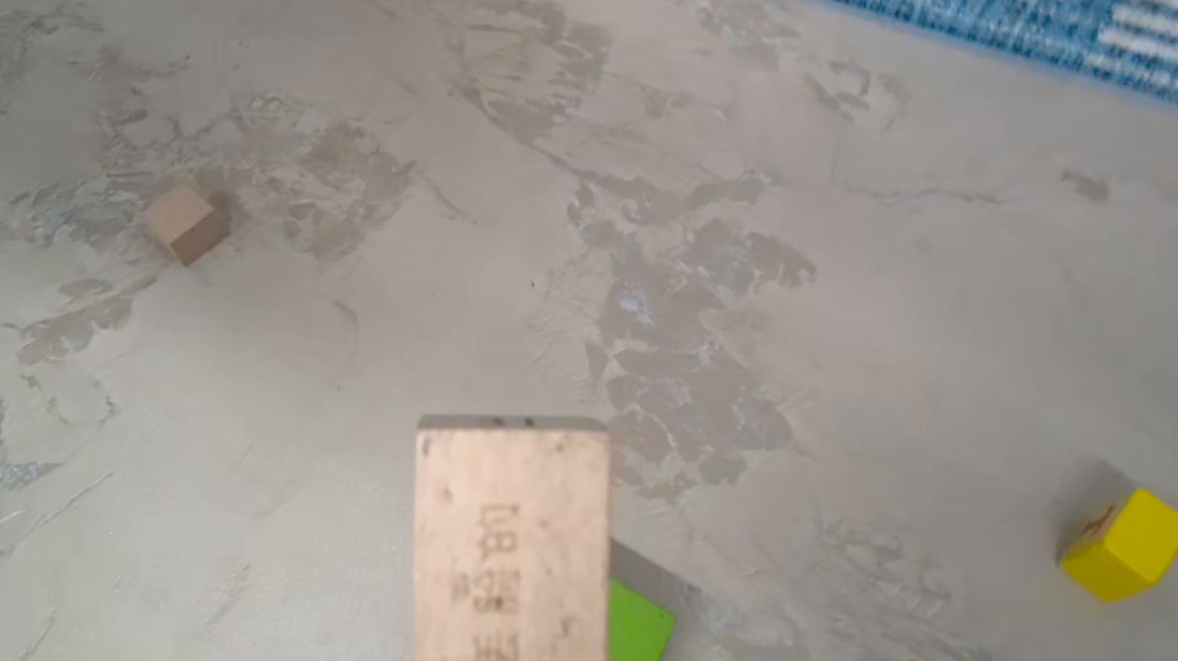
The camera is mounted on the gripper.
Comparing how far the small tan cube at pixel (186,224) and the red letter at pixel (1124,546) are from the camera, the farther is the small tan cube.
